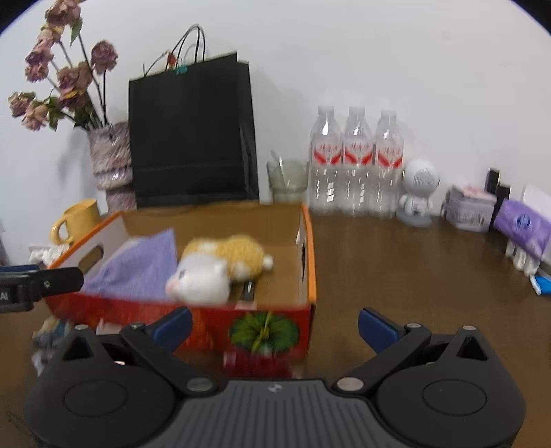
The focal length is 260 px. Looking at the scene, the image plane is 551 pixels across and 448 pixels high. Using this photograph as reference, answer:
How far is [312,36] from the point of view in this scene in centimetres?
38.3

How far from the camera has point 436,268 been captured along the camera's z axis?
0.334 m

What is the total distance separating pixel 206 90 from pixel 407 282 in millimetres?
444

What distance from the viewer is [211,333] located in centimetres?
20.3

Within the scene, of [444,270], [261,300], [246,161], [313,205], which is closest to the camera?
[261,300]

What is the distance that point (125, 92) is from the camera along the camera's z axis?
47.9 cm

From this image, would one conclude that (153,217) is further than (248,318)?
Yes

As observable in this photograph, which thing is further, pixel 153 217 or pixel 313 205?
pixel 313 205

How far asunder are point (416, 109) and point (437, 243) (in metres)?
0.285

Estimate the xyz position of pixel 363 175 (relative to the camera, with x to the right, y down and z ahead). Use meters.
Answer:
(0.171, -0.142, 0.470)

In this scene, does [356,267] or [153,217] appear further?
[153,217]

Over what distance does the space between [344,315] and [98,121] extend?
0.610 metres

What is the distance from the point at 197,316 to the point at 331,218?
375 millimetres

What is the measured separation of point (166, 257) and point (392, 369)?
29.0cm

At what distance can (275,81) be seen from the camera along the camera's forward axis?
0.448 m

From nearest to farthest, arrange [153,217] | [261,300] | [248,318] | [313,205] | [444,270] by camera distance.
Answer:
[248,318]
[261,300]
[444,270]
[153,217]
[313,205]

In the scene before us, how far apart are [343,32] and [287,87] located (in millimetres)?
176

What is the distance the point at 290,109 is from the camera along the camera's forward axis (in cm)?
47.5

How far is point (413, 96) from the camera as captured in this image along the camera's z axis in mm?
411

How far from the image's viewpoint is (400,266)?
0.345 metres

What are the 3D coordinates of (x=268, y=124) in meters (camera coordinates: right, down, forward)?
(-0.016, -0.261, 0.497)

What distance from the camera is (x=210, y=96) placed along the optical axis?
14.94 inches

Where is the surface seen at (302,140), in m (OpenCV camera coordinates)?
(0.055, -0.227, 0.506)
